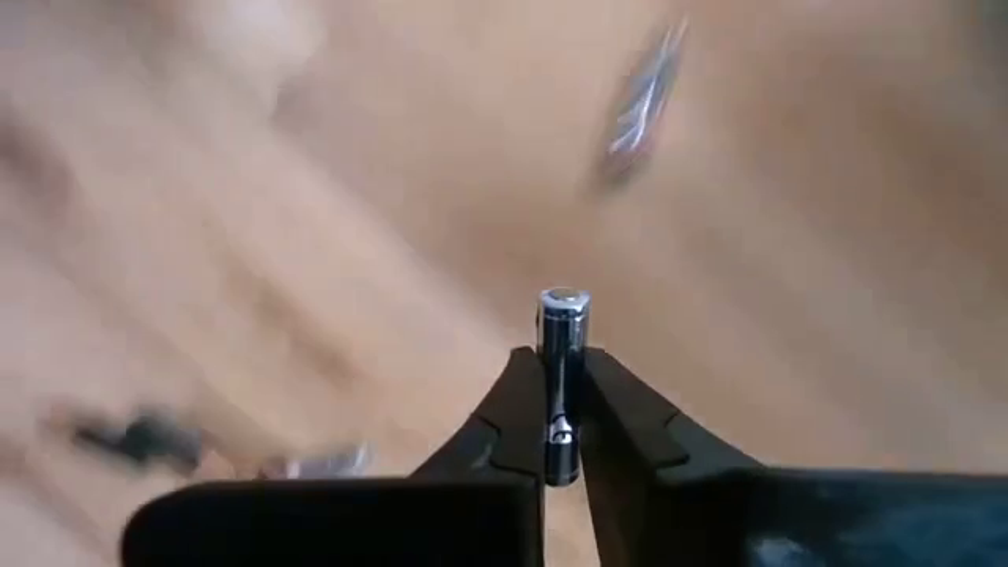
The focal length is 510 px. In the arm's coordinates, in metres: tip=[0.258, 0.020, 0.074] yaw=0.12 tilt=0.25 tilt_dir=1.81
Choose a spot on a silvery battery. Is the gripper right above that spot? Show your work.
Silvery battery: at (563, 322)
Spot straight below the gripper: (548, 307)
Error right in the picture ≈ -0.001 m
Error up in the picture ≈ 0.014 m, ignoring height (the point only appears below the landing spot because of the viewpoint)
Picture right, in the arm's axes = (cos(yaw), sin(yaw)) = (cos(0.12), sin(0.12)) = (0.993, 0.120)
Picture up, in the arm's axes = (-sin(yaw), cos(yaw)) = (-0.120, 0.993)
Move = error right · picture right + error up · picture up = -0.001 · (0.993, 0.120) + 0.014 · (-0.120, 0.993) = (-0.003, 0.014) m
New position = tip + move = (0.258, 0.020) + (-0.003, 0.014) = (0.255, 0.034) m
Length of the move = √((-0.003)² + 0.014²) = 0.014 m
Lined up (within 0.02 m)? 0.014 < 0.02, so yes
